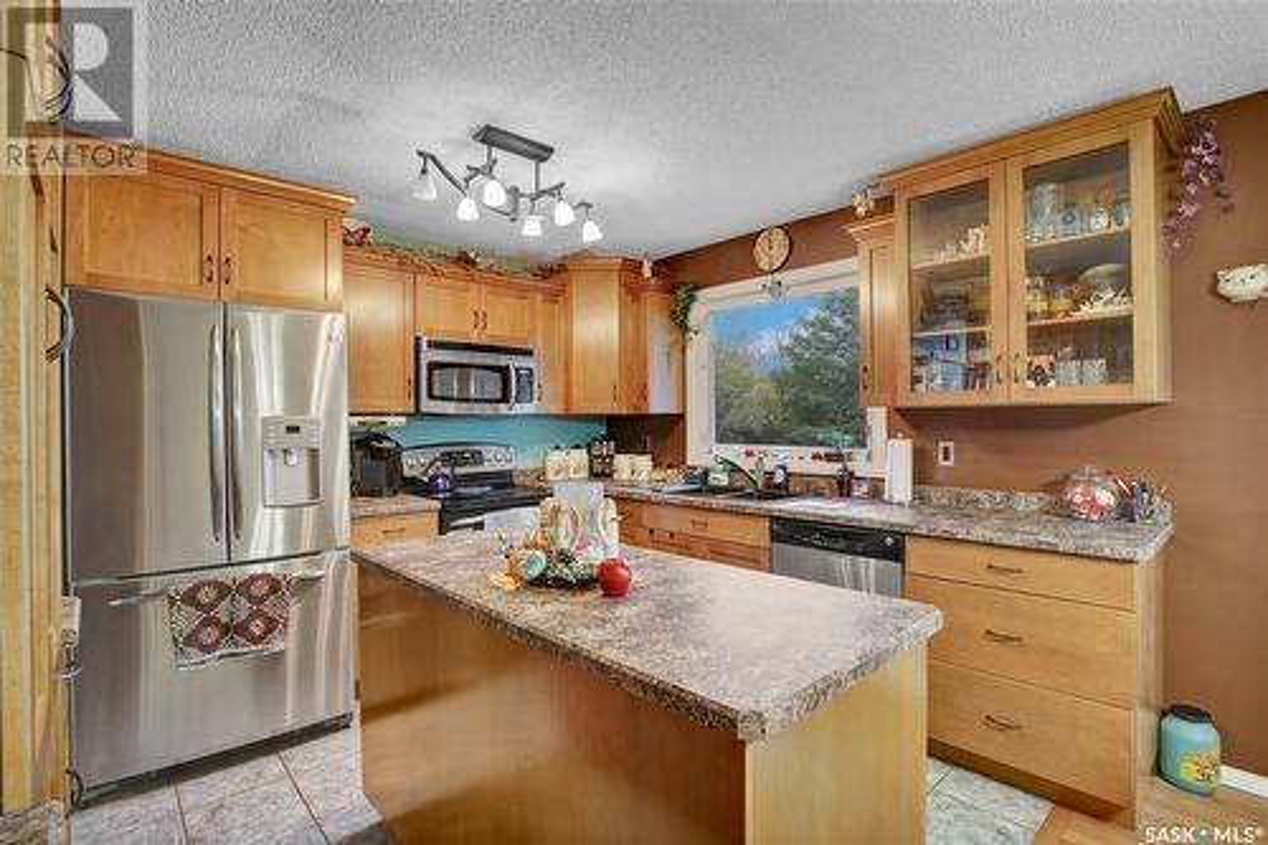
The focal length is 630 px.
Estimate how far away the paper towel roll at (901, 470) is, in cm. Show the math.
Opposite edges: (900, 437), (898, 503)
Real span ≈ 31.7 cm
Span in the image = √((900 − 898)² + (503 − 437)²) = 66 px
Distance = focal length × real span ÷ span in the image = 630 × 31.7 ÷ 66 = 302.6 cm
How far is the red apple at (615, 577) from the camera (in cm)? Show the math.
Opposite edges: (615, 557), (615, 597)
Real span ≈ 9.3 cm
Span in the image = 597 − 557 = 40 px
Distance = focal length × real span ÷ span in the image = 630 × 9.3 ÷ 40 = 146.5 cm
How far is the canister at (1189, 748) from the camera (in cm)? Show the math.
Opposite edges: (1189, 704), (1189, 791)
Real span ≈ 30.9 cm
Span in the image = 791 − 704 = 87 px
Distance = focal length × real span ÷ span in the image = 630 × 30.9 ÷ 87 = 223.8 cm
